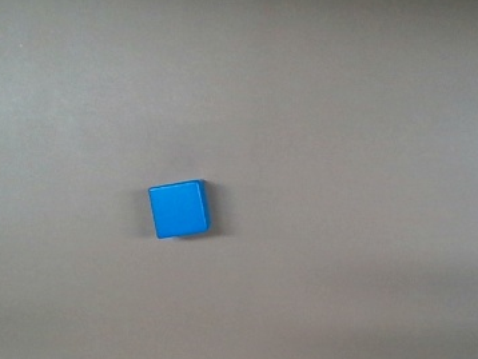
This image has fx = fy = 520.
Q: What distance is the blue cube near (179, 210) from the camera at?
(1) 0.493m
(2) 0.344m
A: 1
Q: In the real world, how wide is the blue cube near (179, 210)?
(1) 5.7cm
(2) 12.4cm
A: 1
